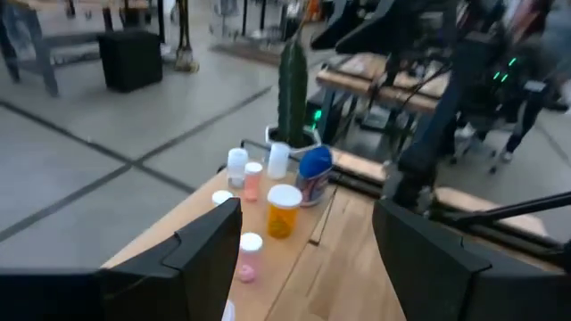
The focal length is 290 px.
Prompt: Find the true width of the white cap near x=284, y=194. [cm] Answer in JSON.
Response: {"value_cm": 4.6}

Prompt: So how far away from us is the white cap near x=284, y=194 in this picture (cm)? Answer in JSON.
Response: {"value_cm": 39.7}

